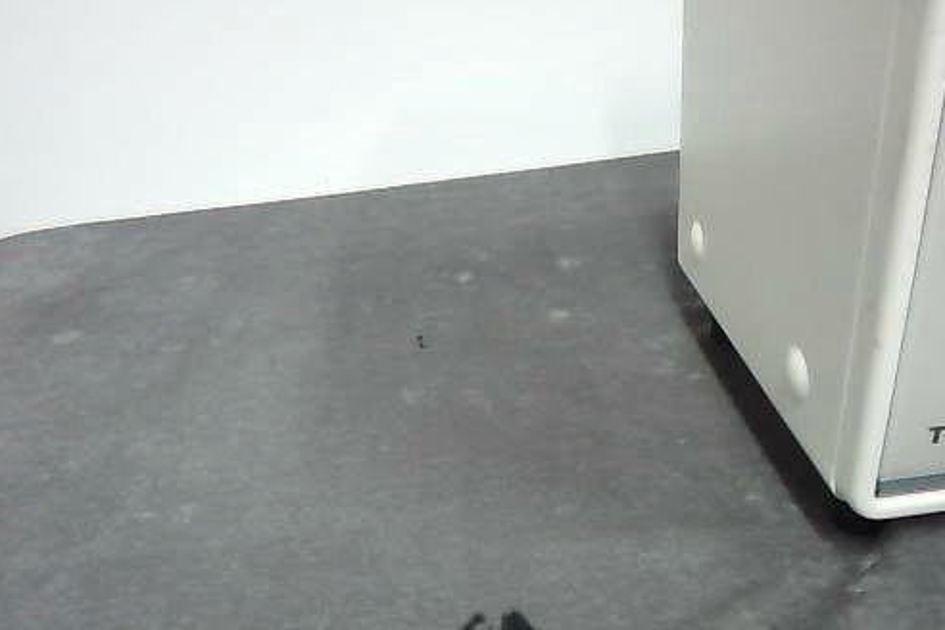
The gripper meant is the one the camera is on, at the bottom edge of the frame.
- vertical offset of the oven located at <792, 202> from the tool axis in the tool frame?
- up by 4.2 centimetres
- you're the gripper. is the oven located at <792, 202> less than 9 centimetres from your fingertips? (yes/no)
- no
